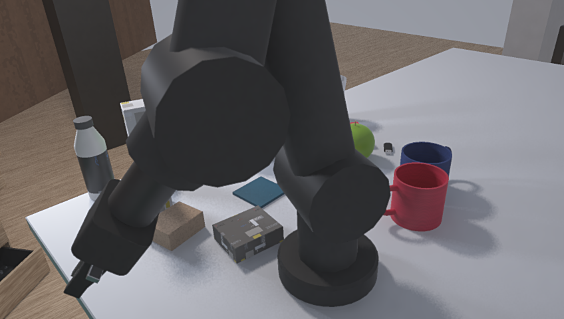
A string stretched from the box at 177,225 to the tile at 259,192 would measure 18 centimeters.
A string stretched from the spot at pixel 227,133 to the mug at 418,201 would measure 41 centimeters.
A string stretched from the spot at pixel 151,113 to the spot at pixel 360,90 would measure 99 centimeters.
A string stretched from the spot at pixel 358,175 to the spot at pixel 343,80 would measure 57 centimeters.
A string stretched from the spot at pixel 78,190 to the spot at pixel 183,214 would measure 198 centimeters.
From the lens, the box at 177,225 is about 65 centimeters away.
From where the picture was taken, the spot at pixel 343,80 is about 99 centimeters away.
